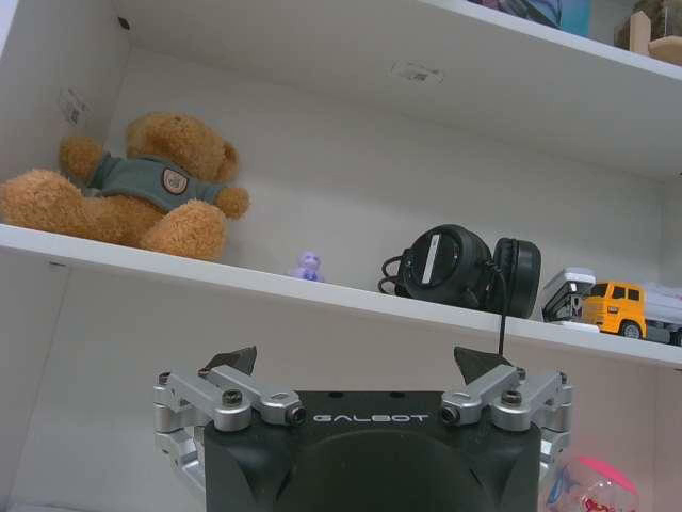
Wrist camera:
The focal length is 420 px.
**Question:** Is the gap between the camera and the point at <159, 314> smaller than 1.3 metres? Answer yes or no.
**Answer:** Yes.

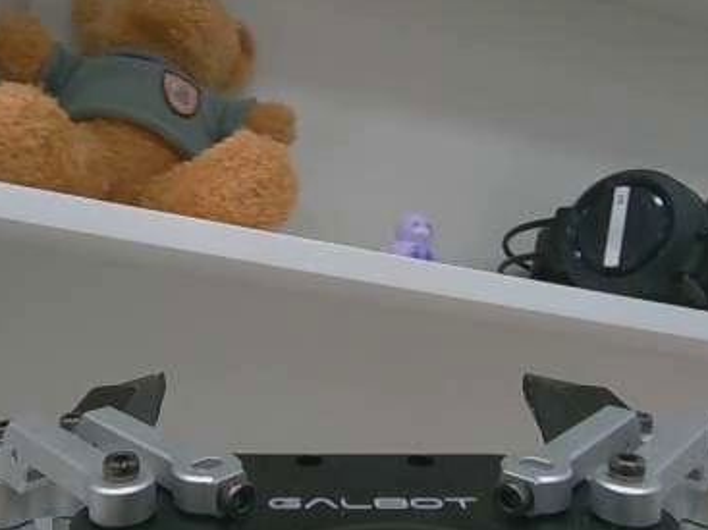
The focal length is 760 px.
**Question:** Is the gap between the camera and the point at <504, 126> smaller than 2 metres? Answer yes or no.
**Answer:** Yes.

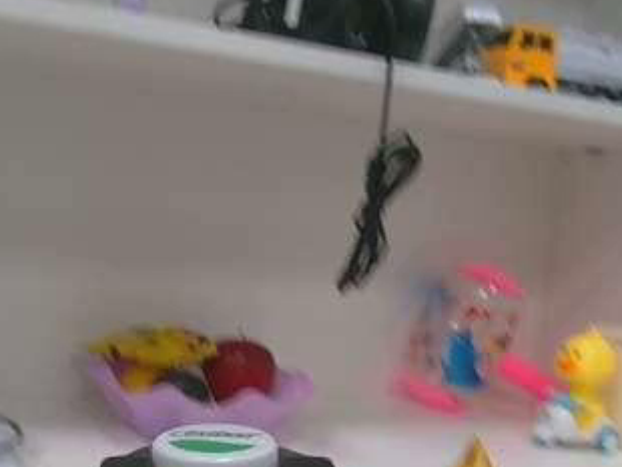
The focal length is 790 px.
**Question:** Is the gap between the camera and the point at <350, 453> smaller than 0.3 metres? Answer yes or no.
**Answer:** No.

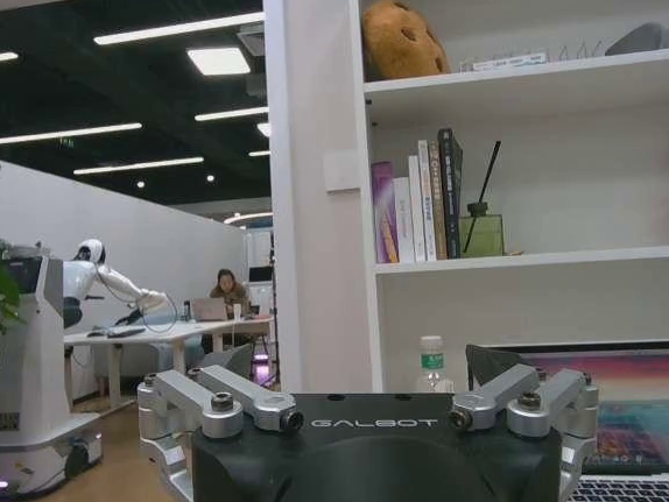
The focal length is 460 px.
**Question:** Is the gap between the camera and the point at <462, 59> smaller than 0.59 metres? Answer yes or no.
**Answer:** No.

